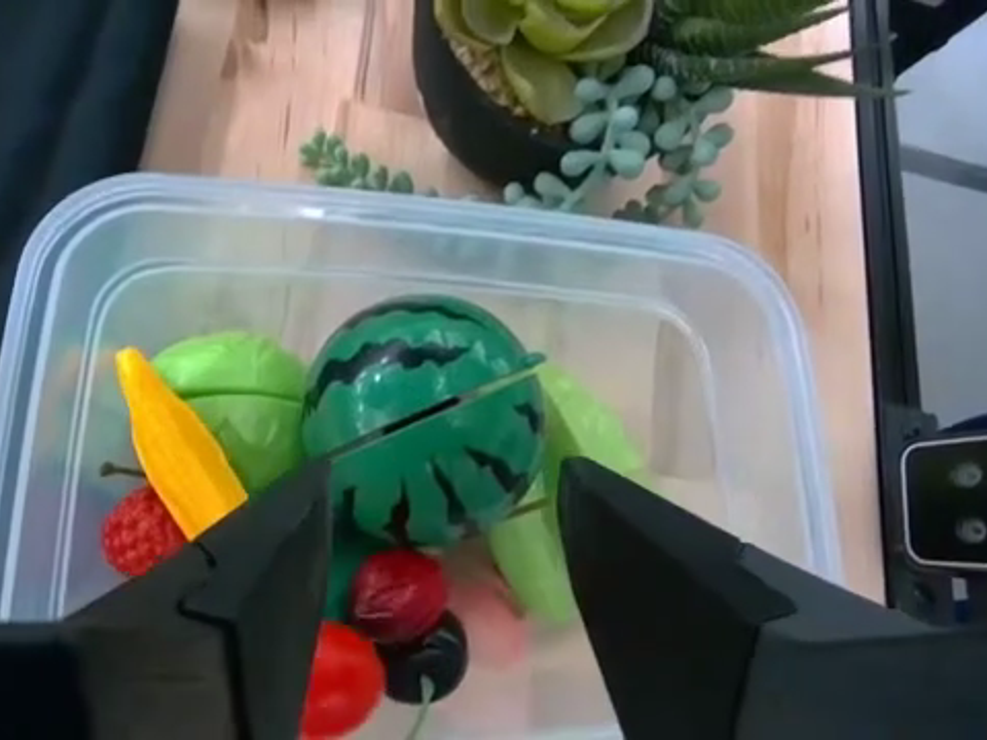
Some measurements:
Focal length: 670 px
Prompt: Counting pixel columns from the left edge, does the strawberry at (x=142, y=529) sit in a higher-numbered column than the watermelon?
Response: No

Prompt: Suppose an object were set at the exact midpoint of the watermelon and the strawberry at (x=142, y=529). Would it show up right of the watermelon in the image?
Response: No

